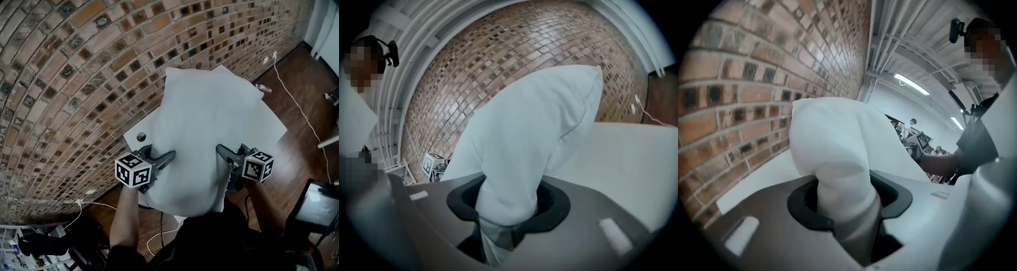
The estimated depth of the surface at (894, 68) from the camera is two hundred eleven centimetres.
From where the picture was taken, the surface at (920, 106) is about two hundred ninety-two centimetres away.
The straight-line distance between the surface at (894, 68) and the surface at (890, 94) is one hundred eight centimetres.
